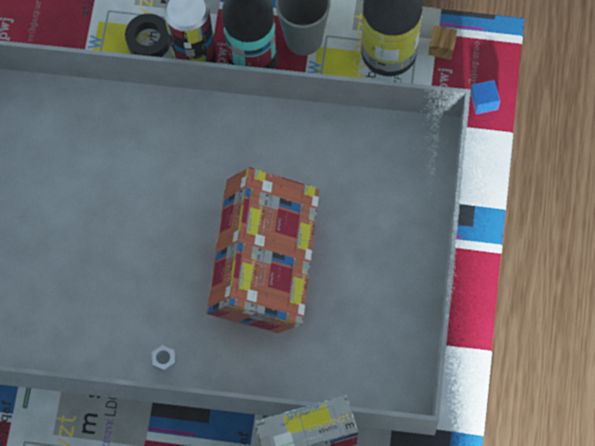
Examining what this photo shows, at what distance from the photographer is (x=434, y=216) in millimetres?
1907

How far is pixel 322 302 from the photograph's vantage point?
6.149 feet

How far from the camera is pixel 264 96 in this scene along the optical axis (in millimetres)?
1962

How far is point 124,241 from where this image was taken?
6.246ft

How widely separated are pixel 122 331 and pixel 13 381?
138mm

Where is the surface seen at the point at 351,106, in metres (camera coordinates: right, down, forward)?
(0.067, -0.143, 1.957)

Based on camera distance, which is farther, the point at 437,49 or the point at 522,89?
the point at 522,89

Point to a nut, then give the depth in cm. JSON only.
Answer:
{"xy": [161, 351], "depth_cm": 184.8}

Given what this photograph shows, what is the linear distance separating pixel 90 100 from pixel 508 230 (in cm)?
86.3

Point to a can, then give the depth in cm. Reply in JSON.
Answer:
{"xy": [190, 30], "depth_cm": 185.3}

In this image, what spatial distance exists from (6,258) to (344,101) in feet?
1.474

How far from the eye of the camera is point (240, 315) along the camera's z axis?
180.8 cm

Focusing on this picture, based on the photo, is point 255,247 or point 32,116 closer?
point 255,247

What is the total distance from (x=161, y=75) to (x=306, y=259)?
30.2 centimetres

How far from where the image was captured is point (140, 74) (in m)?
1.947

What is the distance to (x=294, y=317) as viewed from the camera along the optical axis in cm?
180.9

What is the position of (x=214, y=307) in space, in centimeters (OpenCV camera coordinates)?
(-9.4, 9.5, 180.8)

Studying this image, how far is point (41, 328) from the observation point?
1870 millimetres
